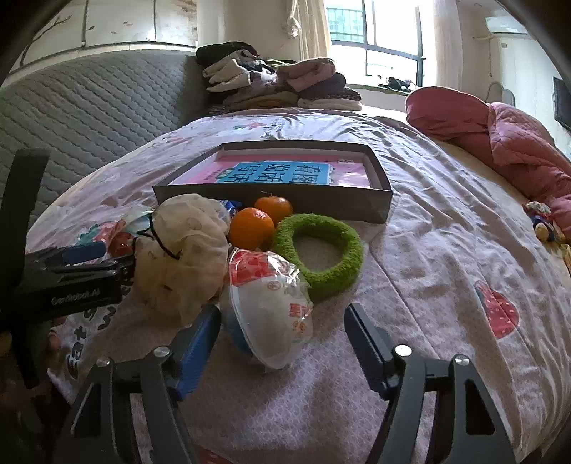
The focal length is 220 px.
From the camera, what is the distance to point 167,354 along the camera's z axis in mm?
66

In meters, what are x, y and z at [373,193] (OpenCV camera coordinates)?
(0.090, -0.056, 0.202)

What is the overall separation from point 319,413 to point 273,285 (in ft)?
0.244

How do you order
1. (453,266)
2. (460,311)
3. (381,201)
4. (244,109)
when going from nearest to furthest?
1. (460,311)
2. (453,266)
3. (381,201)
4. (244,109)

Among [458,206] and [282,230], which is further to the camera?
[458,206]

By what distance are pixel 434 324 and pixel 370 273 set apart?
0.067m

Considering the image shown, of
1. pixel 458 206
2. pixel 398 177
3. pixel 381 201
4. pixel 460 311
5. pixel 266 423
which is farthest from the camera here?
pixel 398 177

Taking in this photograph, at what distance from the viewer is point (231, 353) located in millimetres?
121

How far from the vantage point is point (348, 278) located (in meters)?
0.144

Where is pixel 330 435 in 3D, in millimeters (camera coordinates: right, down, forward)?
(24, 95, 80)

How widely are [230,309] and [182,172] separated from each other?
30.4 cm

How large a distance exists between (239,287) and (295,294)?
1.09 inches

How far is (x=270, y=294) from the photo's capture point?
10.3 cm

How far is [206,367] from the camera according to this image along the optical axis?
113 millimetres

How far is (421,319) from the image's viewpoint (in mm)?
126

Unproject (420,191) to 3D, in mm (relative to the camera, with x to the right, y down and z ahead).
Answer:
(204, -87, 272)

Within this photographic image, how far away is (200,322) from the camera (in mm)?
90

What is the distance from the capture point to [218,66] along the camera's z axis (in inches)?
40.39

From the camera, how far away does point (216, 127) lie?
67.5cm

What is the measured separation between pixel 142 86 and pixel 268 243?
3.741 feet

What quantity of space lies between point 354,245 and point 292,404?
117 mm

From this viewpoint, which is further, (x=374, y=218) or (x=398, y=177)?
(x=398, y=177)

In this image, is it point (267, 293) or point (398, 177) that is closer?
point (267, 293)
